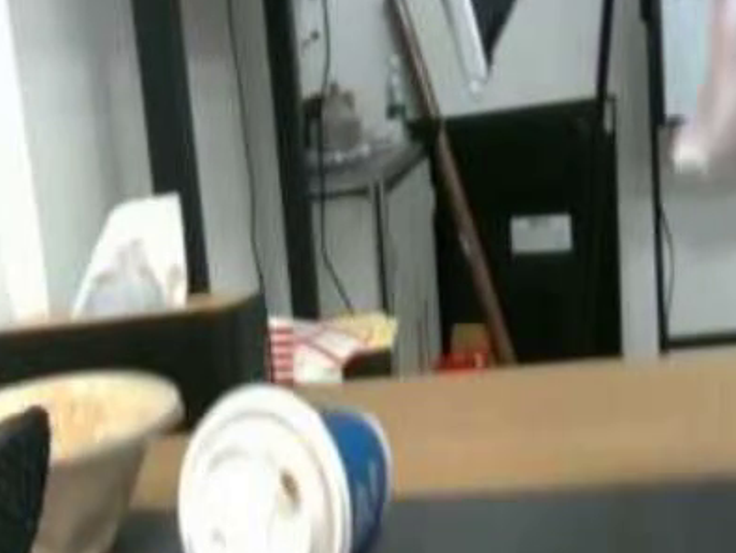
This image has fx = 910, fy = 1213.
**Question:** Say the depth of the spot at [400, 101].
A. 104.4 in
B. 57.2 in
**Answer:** A

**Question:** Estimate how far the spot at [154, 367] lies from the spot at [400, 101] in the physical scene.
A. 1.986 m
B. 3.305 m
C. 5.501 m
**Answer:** A

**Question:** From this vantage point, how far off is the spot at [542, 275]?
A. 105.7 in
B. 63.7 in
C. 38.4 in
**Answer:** A

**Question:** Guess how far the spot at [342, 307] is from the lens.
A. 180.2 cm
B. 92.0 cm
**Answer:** A

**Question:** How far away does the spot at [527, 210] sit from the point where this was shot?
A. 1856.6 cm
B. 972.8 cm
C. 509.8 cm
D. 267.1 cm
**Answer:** D

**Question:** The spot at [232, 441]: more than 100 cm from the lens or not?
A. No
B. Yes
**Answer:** A

